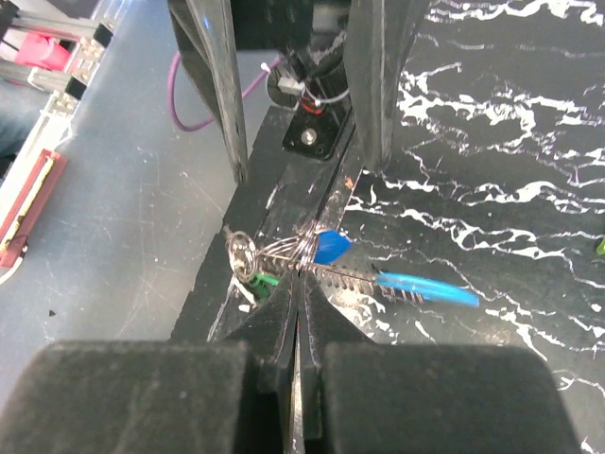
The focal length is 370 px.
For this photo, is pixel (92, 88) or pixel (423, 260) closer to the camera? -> pixel (423, 260)
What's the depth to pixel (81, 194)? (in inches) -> 23.3
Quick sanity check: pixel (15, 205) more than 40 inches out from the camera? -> no
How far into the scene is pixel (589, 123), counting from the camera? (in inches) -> 14.6
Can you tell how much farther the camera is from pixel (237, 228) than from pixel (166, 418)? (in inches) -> 17.7
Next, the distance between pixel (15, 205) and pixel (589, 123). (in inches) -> 31.4
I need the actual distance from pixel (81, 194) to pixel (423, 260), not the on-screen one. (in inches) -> 20.9
